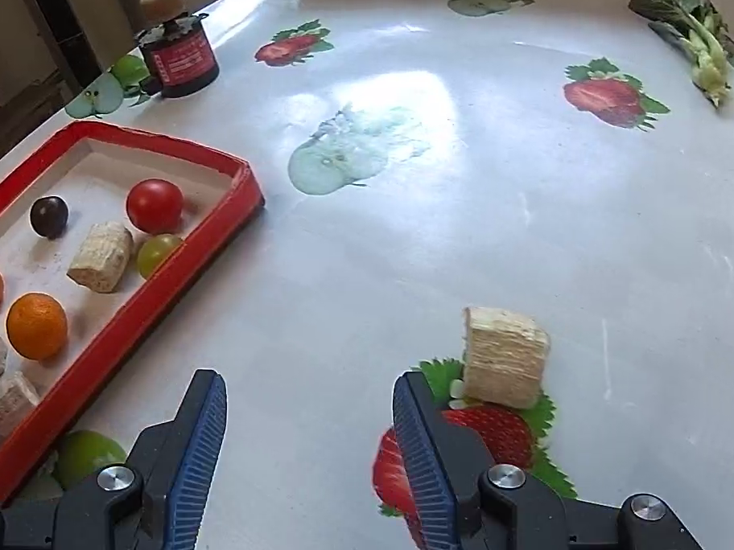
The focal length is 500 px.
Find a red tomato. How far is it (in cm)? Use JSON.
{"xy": [156, 205], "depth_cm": 26.4}
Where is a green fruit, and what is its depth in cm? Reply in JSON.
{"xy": [84, 452], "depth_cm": 19.7}
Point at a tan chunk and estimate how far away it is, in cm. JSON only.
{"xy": [505, 354], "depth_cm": 15.3}
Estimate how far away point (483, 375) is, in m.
0.15
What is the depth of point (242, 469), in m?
0.18
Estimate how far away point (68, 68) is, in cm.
179.7
